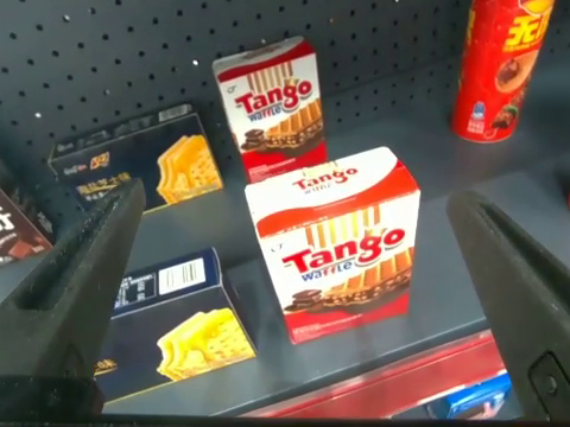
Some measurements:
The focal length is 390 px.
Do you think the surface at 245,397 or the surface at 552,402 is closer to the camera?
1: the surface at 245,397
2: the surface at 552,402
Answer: 2
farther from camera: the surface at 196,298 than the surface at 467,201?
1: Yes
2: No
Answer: 1
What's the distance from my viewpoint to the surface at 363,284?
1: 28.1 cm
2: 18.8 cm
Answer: 1
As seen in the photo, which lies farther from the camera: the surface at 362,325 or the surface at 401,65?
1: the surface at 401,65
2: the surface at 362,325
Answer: 1
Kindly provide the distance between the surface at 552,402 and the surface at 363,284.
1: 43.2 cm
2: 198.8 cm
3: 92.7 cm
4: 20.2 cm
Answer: 4
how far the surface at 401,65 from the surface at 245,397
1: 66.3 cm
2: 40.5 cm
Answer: 2
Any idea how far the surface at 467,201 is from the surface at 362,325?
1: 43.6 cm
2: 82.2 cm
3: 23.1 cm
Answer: 3
